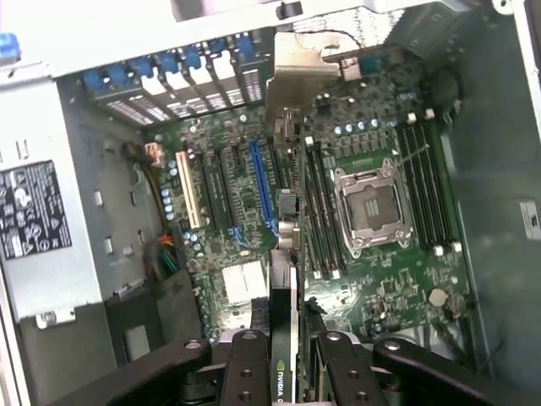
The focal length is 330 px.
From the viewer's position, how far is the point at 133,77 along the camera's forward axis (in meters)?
0.270

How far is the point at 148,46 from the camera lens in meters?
0.228

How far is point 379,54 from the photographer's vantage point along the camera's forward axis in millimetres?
357

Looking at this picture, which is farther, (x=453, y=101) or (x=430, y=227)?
(x=430, y=227)

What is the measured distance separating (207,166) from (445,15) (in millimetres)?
262

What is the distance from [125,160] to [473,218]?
14.06 inches

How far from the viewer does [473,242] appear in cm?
34.9

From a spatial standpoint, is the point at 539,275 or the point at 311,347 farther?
the point at 539,275

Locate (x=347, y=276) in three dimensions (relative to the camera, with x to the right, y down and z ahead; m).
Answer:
(0.088, 0.078, 0.375)

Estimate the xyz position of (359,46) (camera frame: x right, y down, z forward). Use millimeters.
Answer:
(90, -160, 330)

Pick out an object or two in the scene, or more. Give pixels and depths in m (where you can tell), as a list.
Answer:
- motherboard [237,211]: 0.379 m
- gpu [288,211]
- CPU socket [373,208]: 0.372 m
- bracket [292,85]

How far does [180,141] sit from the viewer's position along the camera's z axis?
14.95 inches

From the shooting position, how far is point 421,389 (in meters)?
0.090

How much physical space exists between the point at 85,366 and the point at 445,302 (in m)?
0.356

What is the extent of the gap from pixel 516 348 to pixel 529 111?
0.727 feet

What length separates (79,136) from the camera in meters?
0.252

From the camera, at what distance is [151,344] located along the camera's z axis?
25.6 cm

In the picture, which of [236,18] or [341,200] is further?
[341,200]
